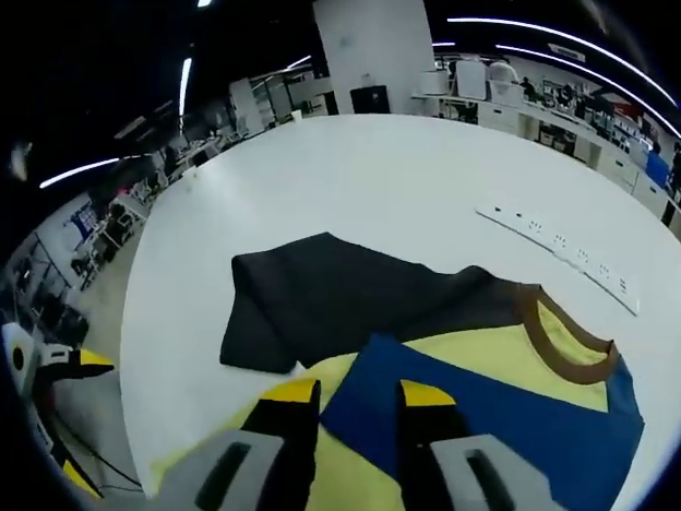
Query: From the camera's point of view, which is nearer: the surface at <445, 355> or the tabletop at <321, 179>? Return JSON.
Result: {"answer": "surface at <445, 355>"}
Query: Say the depth of the surface at <384, 319>. Measure in centimeters. Return JSON.
Result: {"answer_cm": 19.0}
Query: how far apart the surface at <532, 149> and the tabletop at <321, 179>
Measure in centimeters. Return JSON.
Result: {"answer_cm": 62.8}
Query: The surface at <518, 354> is how far from the camera in centimeters? Return JSON.
Result: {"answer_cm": 13.3}
Query: The surface at <394, 113>: more than 300 cm from the lens or not? Return JSON.
Result: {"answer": false}
Query: Which is nearer in depth, the surface at <532, 149> or the surface at <357, 236>? Return JSON.
Result: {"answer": "surface at <357, 236>"}
